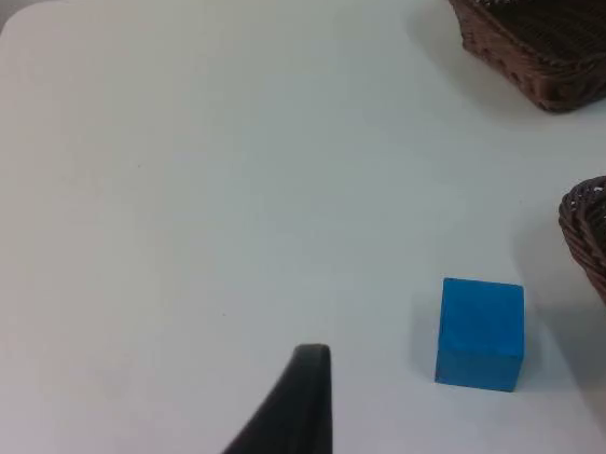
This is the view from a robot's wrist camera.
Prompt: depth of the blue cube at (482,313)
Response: Around 39.6 centimetres.

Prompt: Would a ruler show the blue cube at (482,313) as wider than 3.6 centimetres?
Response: Yes.

